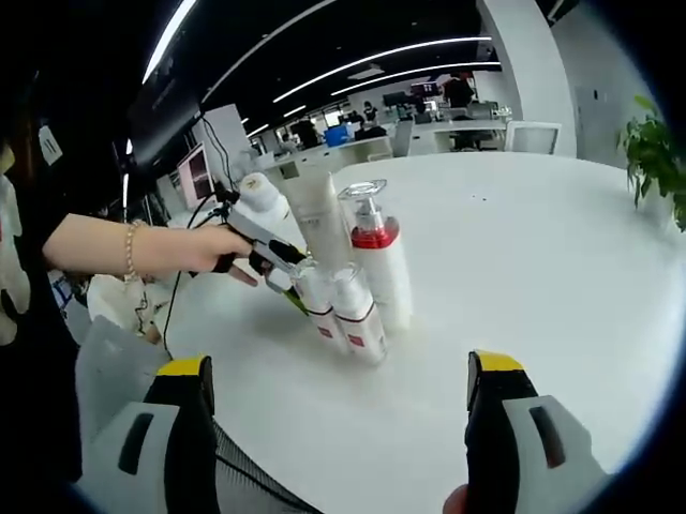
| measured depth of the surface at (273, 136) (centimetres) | 464.2 |
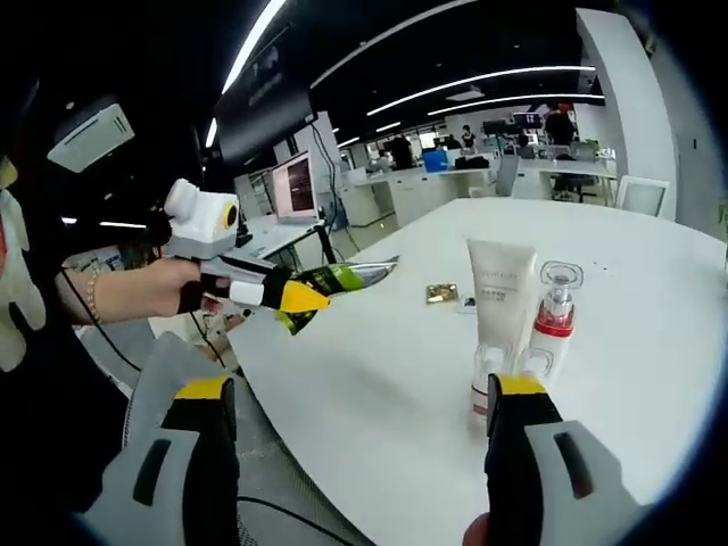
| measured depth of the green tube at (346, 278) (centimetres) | 24.8 |
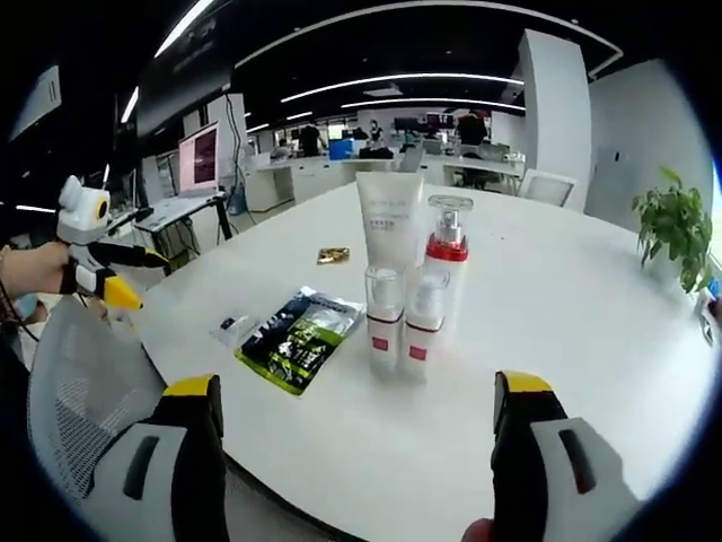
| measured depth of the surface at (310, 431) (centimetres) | 18.0 |
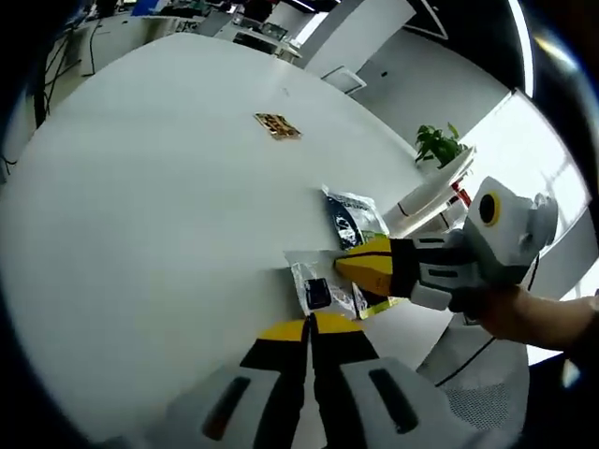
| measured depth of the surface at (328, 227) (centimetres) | 20.9 |
